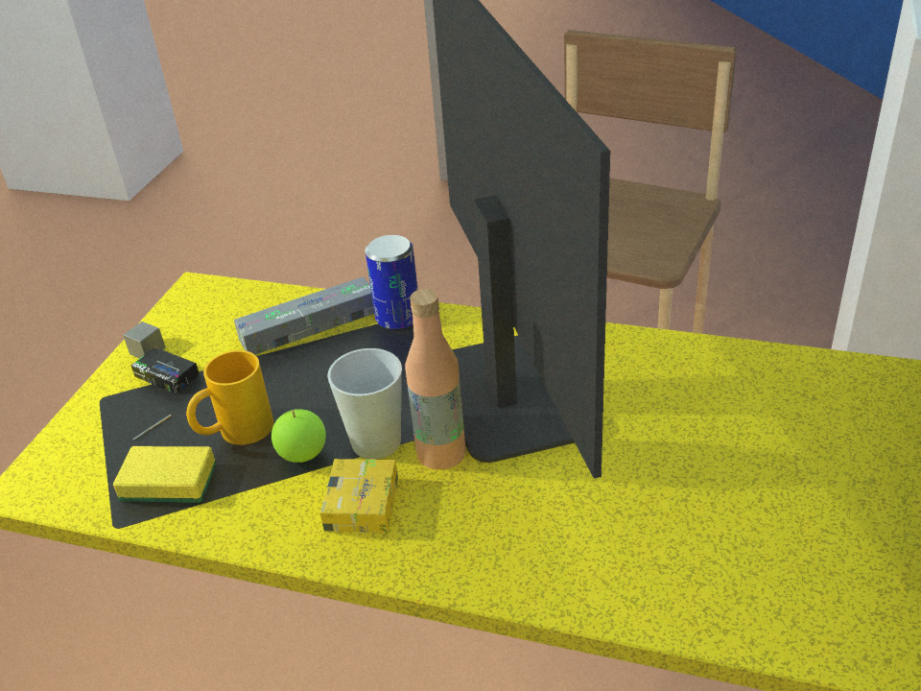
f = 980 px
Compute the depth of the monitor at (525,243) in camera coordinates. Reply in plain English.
It's 1038 mm away.
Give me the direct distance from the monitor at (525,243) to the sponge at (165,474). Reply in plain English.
My estimate is 504 mm.
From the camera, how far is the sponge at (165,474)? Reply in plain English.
Somewhere near 1157 mm.
